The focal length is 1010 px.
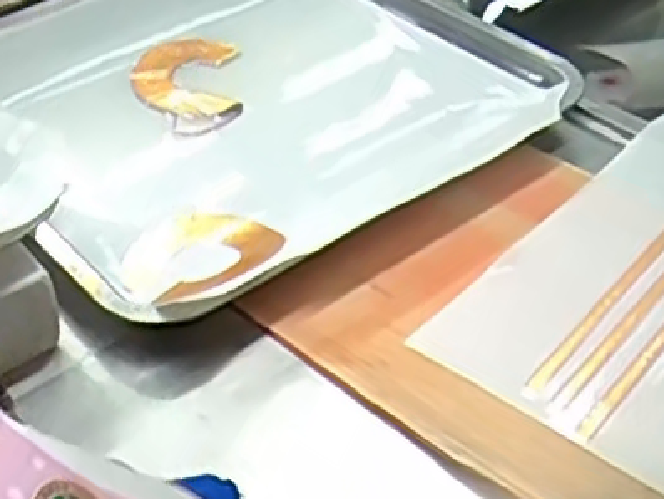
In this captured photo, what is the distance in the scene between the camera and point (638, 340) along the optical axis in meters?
0.490

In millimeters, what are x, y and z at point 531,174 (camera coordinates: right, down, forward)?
(112, -42, 585)

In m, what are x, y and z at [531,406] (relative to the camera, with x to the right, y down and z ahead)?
(0.087, 0.069, 0.458)

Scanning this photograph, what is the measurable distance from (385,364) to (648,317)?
0.426 feet

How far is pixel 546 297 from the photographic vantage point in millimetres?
514

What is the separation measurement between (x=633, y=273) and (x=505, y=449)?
0.142 meters

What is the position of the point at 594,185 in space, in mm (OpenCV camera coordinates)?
(143, -35, 571)

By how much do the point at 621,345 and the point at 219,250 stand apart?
0.667ft

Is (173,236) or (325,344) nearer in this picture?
(325,344)

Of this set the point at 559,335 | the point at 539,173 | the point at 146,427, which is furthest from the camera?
the point at 539,173

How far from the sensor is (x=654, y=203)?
577 mm

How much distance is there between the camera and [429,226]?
0.552 m

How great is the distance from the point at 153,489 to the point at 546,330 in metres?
0.260

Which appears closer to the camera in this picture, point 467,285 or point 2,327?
point 2,327

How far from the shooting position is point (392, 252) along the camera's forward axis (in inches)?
21.38

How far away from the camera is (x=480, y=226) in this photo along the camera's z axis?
1.843 feet

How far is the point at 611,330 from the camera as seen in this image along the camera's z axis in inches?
19.58

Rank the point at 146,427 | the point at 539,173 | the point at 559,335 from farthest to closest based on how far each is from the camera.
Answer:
1. the point at 539,173
2. the point at 559,335
3. the point at 146,427

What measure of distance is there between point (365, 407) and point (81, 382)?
135mm

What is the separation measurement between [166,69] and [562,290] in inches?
11.68

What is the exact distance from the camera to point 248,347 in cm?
48.9

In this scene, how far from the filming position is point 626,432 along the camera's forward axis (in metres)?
0.445
